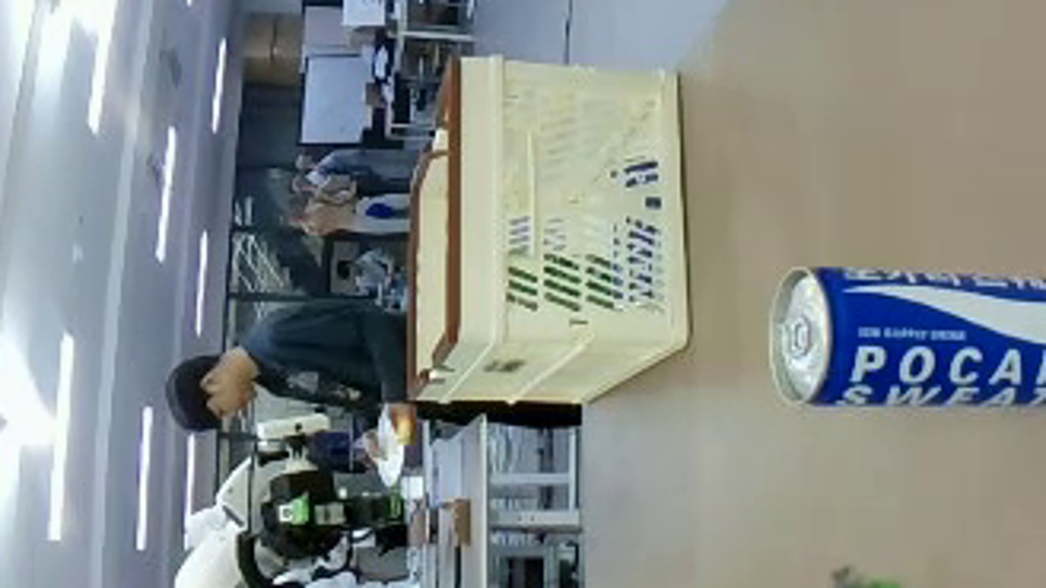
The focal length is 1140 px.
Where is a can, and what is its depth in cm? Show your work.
Pixel: (856, 338)
Endpoints: (939, 274), (939, 405)
Size in pixels = 405 - 274 = 131 px
Physical size ≈ 5.0 cm
Depth = focal length × physical size / size in pixels = 1140 × 5.0 / 131 = 43.5 cm
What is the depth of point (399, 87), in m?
4.875
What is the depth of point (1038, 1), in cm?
48.5
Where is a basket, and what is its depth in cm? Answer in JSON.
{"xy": [548, 195], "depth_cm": 95.3}
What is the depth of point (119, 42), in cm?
457.5
